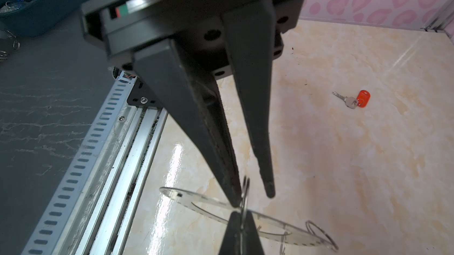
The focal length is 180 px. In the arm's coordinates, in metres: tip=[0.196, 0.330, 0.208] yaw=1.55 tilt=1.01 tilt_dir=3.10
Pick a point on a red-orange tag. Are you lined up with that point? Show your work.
Red-orange tag: pixel (363, 97)
Going straight down, the gripper lands at: (234, 230)
Offset right in the picture ≈ 0.274 m
Offset up in the picture ≈ 0.228 m
Picture right, in the arm's axes = (cos(yaw), sin(yaw)) = (cos(1.55), sin(1.55)) = (0.021, 1.000)
Picture up, in the arm's axes = (-sin(yaw), cos(yaw)) = (-1.000, 0.021)
Move = offset right × picture right + offset up × picture up = 0.274 × (0.021, 1.000) + 0.228 × (-1.000, 0.021) = (-0.222, 0.279) m
Goal = tip + move = (0.196, 0.330) + (-0.222, 0.279) = (-0.026, 0.609) m
Length of the move = √((-0.222)² + 0.279²) = 0.357 m
Lined up (within 0.02 m)? 0.357 ≥ 0.02, so no
